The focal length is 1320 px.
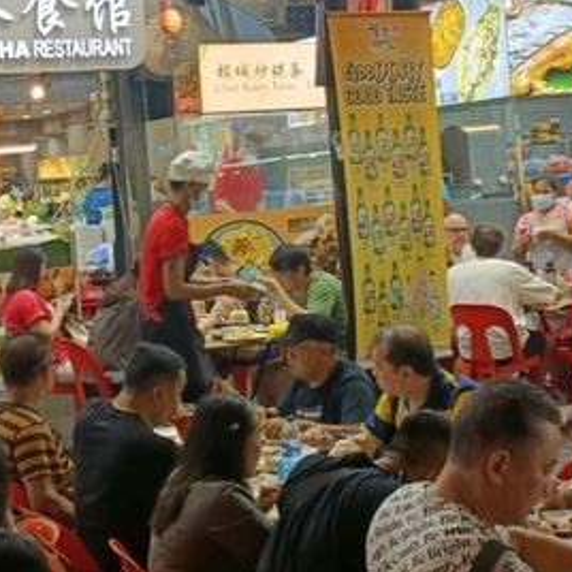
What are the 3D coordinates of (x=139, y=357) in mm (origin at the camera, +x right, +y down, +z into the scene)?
(-523, 253, 4729)

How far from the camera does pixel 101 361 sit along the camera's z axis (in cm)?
793

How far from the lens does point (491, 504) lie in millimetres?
2925

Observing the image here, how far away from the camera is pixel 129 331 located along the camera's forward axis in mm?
7821

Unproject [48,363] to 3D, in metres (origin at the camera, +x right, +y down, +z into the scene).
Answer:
(-0.90, 0.29, 4.97)

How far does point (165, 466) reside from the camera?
4.46 metres

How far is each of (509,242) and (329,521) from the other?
1279 centimetres

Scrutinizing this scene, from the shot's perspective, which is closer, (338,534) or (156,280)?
(338,534)

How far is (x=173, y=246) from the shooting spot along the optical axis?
24.3ft

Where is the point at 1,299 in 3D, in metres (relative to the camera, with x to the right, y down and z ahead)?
(-1.92, 0.09, 8.84)

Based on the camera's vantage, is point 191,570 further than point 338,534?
Yes

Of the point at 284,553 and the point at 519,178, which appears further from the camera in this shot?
the point at 519,178

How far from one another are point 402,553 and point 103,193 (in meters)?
12.5

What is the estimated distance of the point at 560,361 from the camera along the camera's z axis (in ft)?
30.1

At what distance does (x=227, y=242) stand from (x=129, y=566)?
23.8 ft

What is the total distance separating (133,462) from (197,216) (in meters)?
6.60

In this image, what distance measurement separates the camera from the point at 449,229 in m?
10.2

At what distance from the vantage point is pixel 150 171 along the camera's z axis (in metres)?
15.0

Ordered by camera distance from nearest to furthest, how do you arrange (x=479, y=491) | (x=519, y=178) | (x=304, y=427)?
(x=479, y=491) → (x=304, y=427) → (x=519, y=178)

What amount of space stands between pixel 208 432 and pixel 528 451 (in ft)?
3.99

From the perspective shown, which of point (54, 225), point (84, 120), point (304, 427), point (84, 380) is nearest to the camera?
point (304, 427)

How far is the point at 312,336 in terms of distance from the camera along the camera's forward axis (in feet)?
18.5

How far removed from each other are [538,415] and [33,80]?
16535 mm
